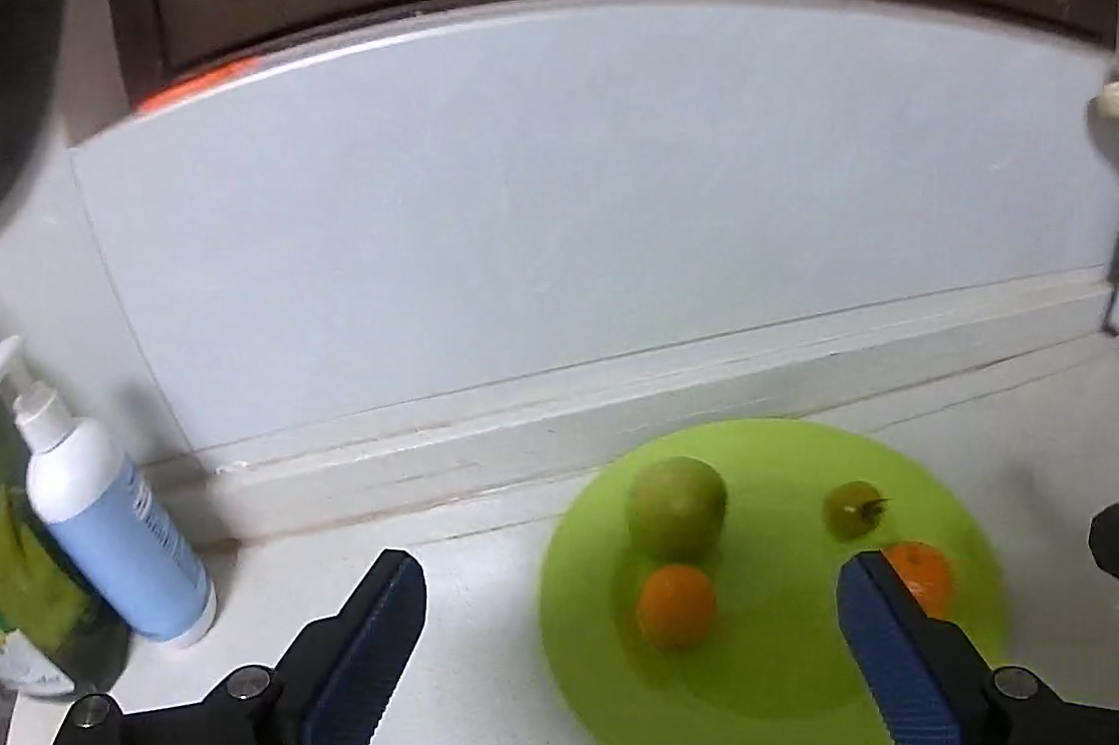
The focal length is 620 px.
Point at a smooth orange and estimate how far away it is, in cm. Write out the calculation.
Position in the image: (674, 598)
Opposite edges: (636, 606), (716, 606)
Apparent size = 716 - 636 = 80 px
Actual size ≈ 3.5 cm
Distance from the camera = focal length · actual size / apparent size = 620 · 3.5 / 80 = 27.1 cm
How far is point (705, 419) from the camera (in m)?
0.369
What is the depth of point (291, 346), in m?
0.283
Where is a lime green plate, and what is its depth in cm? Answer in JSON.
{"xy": [764, 715], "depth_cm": 22.9}
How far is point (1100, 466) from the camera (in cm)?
32.7
